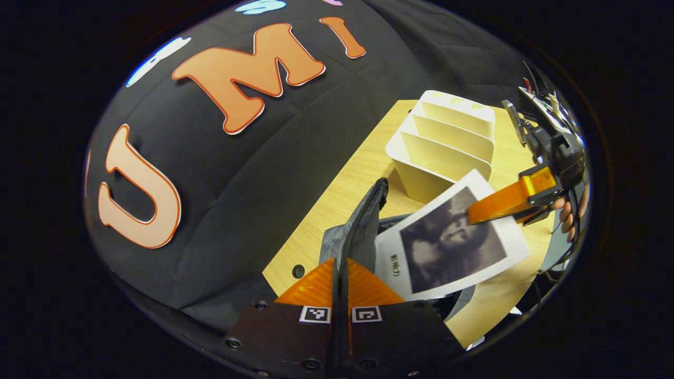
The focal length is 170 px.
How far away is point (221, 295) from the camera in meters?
0.434

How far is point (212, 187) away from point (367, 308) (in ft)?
1.371

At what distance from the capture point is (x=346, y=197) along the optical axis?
0.583m

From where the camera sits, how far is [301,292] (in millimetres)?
84

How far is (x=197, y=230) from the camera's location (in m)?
0.325

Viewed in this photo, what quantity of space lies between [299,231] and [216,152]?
42.4 cm

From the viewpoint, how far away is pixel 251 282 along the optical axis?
535 millimetres

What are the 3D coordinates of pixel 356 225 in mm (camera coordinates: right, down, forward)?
(19, 33, 149)

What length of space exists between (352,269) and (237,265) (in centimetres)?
54.8

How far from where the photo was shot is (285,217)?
555 mm

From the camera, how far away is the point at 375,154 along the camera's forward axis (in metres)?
0.628

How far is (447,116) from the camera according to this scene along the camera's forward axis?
359 millimetres

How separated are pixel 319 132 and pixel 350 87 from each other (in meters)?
0.244

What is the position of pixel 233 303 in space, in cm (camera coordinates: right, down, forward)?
(-44.6, 54.6, 47.1)

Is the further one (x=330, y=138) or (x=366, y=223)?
(x=330, y=138)

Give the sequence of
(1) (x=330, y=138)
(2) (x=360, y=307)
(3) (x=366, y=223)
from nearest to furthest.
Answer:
1. (2) (x=360, y=307)
2. (3) (x=366, y=223)
3. (1) (x=330, y=138)

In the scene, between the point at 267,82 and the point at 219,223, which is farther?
the point at 219,223

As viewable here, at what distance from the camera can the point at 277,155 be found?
43.2 cm

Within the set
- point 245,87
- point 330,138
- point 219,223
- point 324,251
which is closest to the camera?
point 245,87

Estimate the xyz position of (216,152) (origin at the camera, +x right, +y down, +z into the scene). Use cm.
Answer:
(-27.1, -10.4, 30.0)

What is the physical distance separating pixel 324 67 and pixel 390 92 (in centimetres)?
46.3

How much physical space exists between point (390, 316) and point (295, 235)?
1.917 ft

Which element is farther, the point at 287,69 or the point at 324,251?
the point at 324,251
